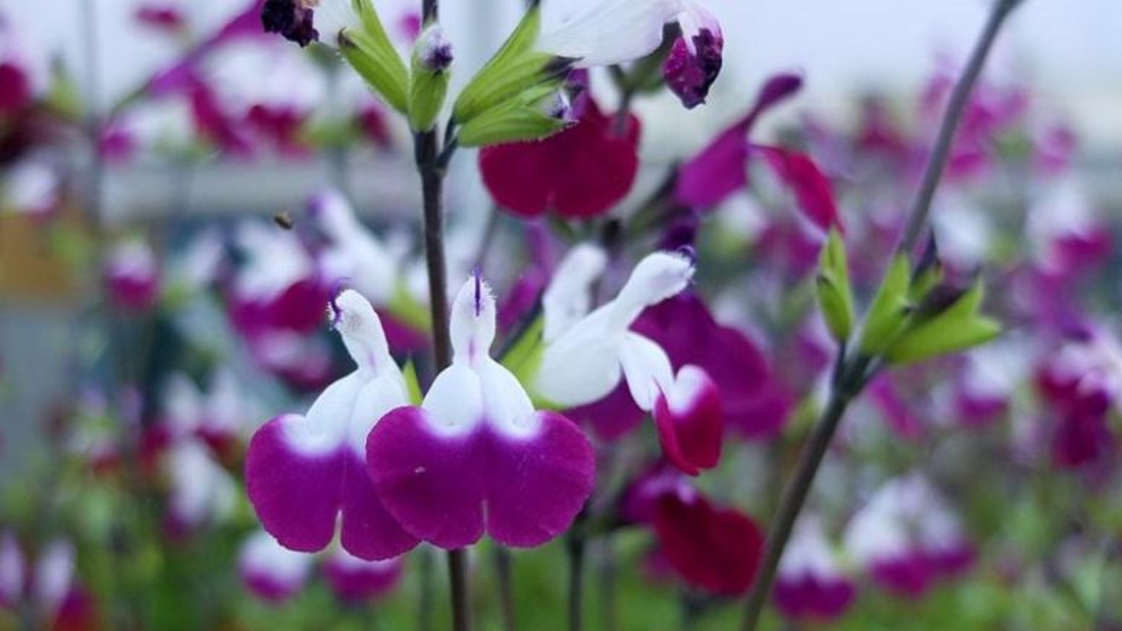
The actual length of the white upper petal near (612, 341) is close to two centimetres.
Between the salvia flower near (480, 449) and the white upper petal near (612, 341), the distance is three centimetres.
